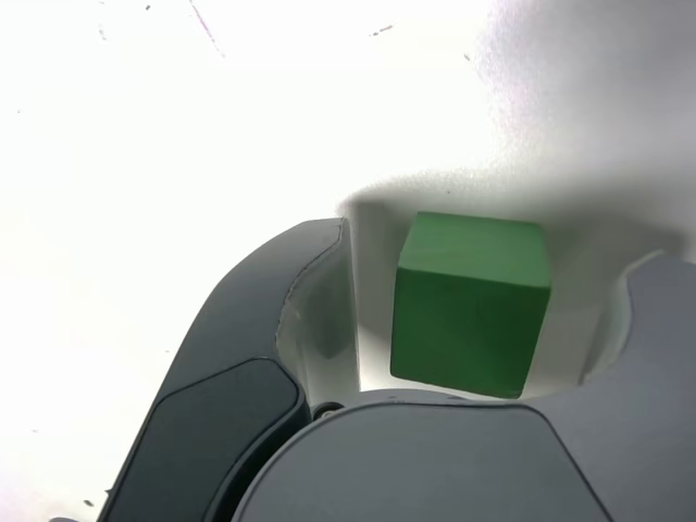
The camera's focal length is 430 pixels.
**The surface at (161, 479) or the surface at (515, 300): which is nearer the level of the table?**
The surface at (515, 300)

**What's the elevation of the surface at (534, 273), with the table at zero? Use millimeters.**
35 mm

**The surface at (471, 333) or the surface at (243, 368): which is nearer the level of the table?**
The surface at (471, 333)

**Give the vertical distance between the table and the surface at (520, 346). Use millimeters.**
43 mm

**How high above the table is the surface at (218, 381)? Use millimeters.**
93 mm

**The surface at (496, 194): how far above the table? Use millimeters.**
0 mm

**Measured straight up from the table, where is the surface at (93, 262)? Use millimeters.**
0 mm

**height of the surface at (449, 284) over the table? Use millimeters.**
42 mm

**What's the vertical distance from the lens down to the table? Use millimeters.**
137 mm

